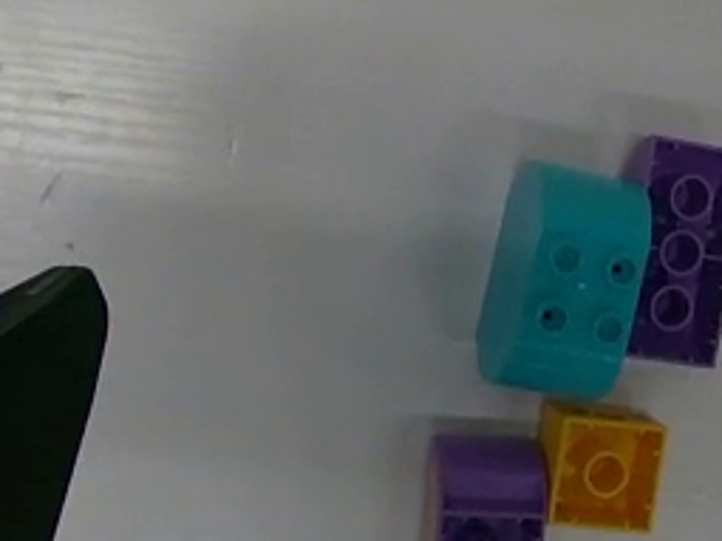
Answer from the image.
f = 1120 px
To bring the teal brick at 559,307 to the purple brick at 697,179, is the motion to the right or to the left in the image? right
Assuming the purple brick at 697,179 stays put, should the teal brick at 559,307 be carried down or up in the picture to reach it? up
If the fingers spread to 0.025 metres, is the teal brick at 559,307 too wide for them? yes
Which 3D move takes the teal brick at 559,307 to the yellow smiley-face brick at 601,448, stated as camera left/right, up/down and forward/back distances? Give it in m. 0.015 metres to the right; 0.044 metres down; 0.027 metres forward
